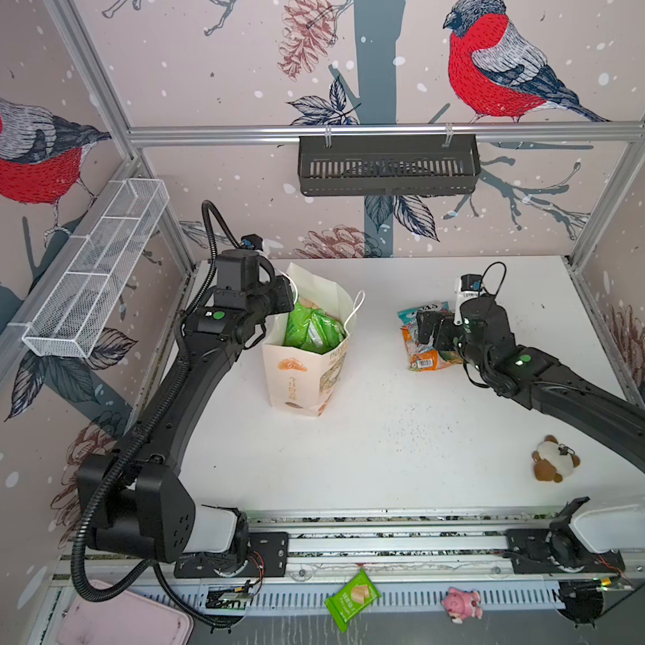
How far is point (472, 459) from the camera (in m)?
0.864
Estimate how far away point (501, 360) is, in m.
0.620
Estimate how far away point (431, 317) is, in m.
0.740
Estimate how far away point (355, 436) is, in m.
0.889
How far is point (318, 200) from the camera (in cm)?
111.5
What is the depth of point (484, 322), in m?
0.608
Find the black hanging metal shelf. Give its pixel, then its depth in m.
(361, 168), 1.070 m
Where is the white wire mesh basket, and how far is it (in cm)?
(138, 204), 93.4 cm
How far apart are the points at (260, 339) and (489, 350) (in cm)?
36.6
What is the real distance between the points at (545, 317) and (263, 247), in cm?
77.8
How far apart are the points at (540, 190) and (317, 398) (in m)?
0.796
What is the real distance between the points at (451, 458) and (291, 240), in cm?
73.9
